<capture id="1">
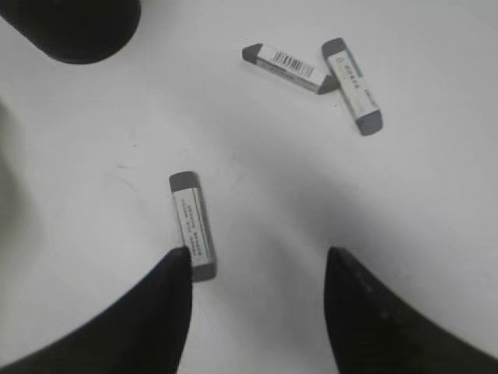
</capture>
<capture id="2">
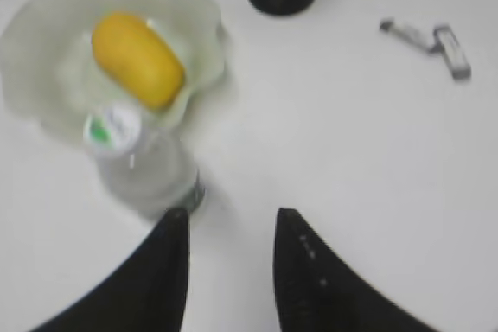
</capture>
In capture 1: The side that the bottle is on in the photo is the left.
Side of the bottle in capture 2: left.
